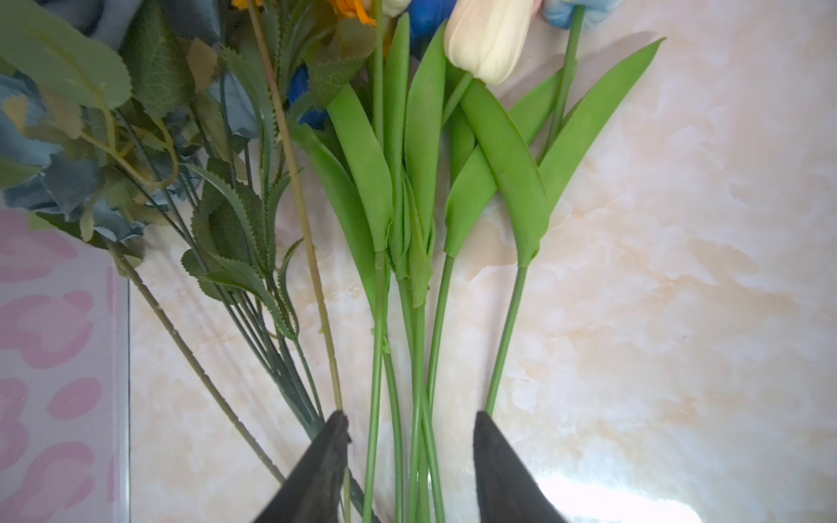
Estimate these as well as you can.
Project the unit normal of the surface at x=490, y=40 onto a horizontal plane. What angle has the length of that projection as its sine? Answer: 28 deg
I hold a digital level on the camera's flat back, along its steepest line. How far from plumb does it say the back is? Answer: 79 deg
